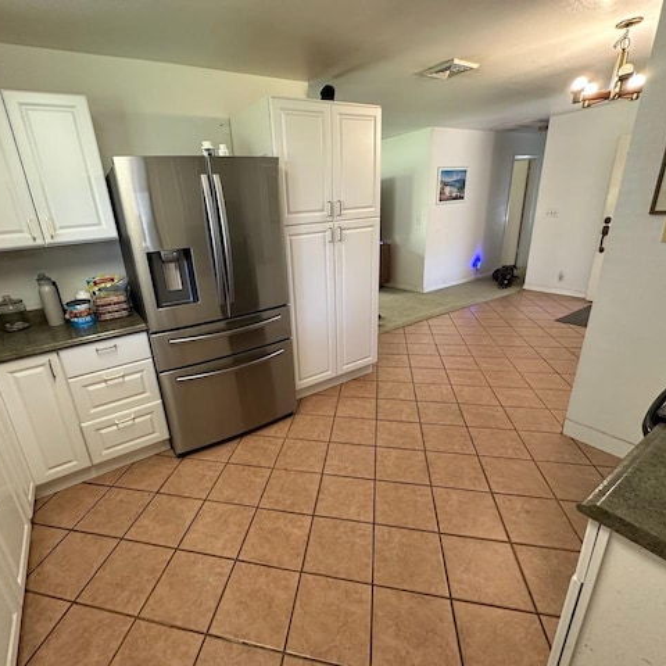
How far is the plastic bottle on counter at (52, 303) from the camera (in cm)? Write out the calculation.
Endpoints: (43, 273), (57, 327)
Real size ≈ 31.7 cm
Apparent size = √((57 − 43)² + (327 − 273)²) = 56 px
Focal length ≈ 350 px
Distance from the camera = focal length × real size / apparent size = 350 × 31.7 / 56 = 198.1 cm
